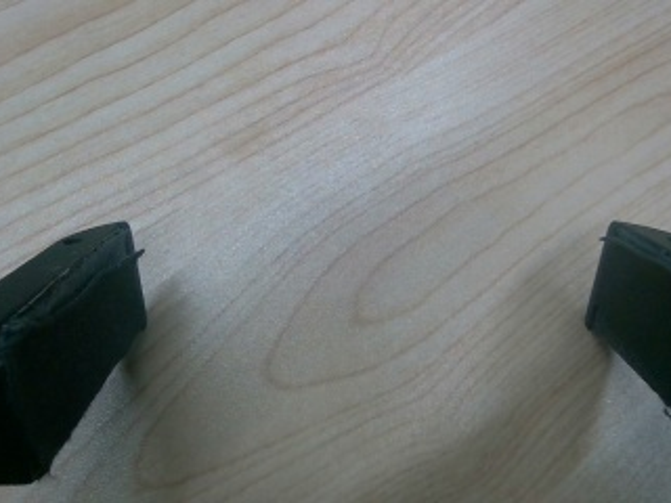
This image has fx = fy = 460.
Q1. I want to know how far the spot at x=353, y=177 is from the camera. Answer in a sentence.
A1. The distance between the lens and the spot at x=353, y=177 is 4.2 in.

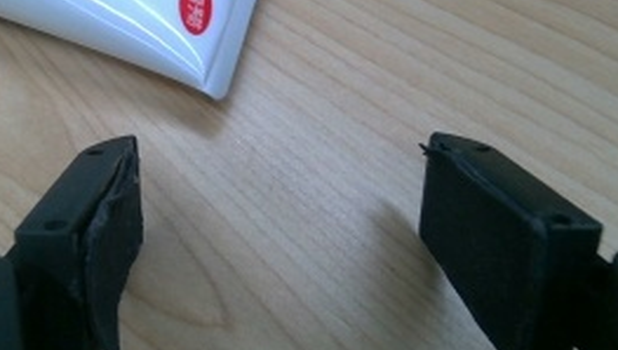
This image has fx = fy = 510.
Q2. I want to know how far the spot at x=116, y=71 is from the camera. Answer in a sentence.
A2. The distance between the lens and the spot at x=116, y=71 is 4.8 in.

